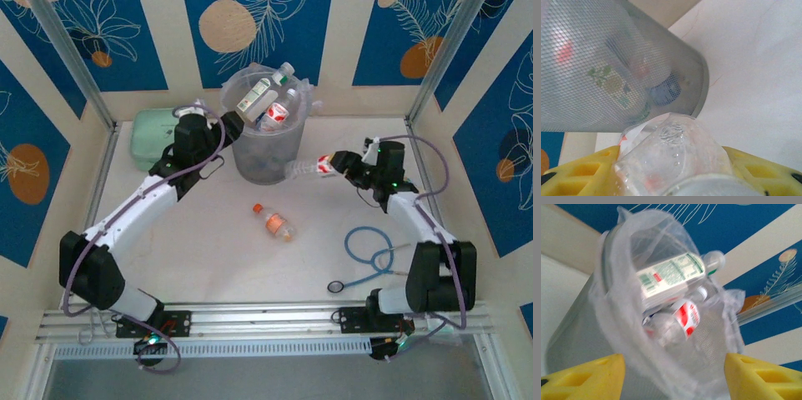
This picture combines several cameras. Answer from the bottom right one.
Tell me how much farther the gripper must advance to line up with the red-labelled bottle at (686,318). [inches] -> Counting only the direction the gripper points, the red-labelled bottle at (686,318) is ahead of the jaw tips by 5.8 in.
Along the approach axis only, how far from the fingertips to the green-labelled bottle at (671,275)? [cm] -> To be level with the green-labelled bottle at (671,275), the gripper must still advance 14.3 cm.
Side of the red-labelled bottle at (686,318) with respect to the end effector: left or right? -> The lateral correction needed for the red-labelled bottle at (686,318) is to the right.
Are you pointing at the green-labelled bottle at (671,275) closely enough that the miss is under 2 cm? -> Yes.
